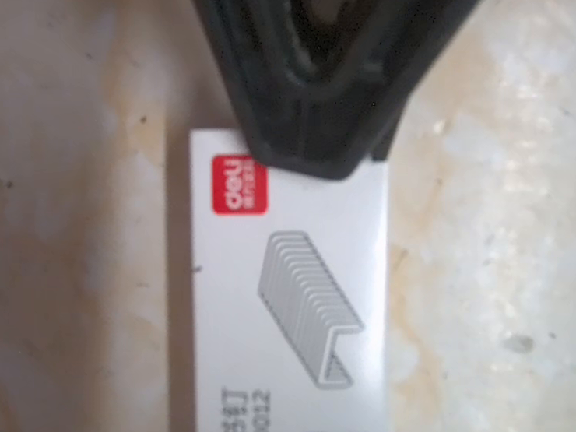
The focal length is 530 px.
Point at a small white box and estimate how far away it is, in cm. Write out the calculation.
Position in the image: (291, 234)
Opposite edges: (196, 349), (383, 346)
Size in the image = √((383 - 196)² + (349 - 346)²) = 187 px
Real size ≈ 2.9 cm
Distance from the camera = focal length × real size / size in the image = 530 × 2.9 / 187 = 8.2 cm
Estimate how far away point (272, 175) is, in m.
0.08
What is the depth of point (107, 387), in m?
0.10
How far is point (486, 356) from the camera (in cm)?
9.7
